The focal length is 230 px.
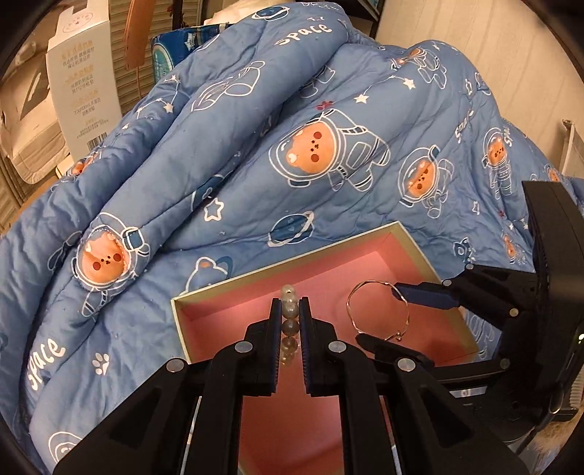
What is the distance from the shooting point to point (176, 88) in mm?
187

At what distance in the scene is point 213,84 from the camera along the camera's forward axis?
0.615 ft

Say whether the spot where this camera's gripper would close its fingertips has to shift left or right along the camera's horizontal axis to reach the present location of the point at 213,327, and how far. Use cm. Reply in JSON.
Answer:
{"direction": "left", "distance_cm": 6.1}

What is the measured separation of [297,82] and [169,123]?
138mm

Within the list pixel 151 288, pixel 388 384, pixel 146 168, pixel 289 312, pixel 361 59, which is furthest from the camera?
pixel 361 59

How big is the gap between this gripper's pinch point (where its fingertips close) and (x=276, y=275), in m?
0.035

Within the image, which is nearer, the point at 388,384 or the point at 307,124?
the point at 388,384

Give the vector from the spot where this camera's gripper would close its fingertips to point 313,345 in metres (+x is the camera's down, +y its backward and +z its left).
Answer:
(0.004, 0.049, -0.009)

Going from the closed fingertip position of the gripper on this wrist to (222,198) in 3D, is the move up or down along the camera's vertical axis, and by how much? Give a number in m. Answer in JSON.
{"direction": "up", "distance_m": 0.076}

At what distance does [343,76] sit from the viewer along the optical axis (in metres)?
0.202

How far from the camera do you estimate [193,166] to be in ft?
0.500

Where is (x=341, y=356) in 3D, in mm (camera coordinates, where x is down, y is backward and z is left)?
(40, -73, -18)

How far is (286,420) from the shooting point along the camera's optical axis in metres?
0.129

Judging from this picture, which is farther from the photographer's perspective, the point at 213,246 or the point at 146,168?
the point at 213,246

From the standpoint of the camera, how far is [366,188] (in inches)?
8.52

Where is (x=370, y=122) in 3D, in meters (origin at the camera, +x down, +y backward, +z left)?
(-0.110, -0.169, -0.070)

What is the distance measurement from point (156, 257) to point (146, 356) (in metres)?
0.090

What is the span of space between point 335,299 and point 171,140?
0.631 feet

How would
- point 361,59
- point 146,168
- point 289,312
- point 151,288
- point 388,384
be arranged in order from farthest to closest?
point 361,59 > point 151,288 > point 146,168 > point 289,312 > point 388,384

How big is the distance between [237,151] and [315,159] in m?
0.067

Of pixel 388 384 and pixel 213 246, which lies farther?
pixel 213 246

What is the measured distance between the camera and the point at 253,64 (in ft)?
0.516

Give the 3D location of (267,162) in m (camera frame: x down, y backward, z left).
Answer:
(-0.072, -0.184, 0.021)

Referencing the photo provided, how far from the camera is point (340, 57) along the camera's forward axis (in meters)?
0.192

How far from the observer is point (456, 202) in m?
0.261

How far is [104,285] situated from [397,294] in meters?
0.240

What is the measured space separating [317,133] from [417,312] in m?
0.197
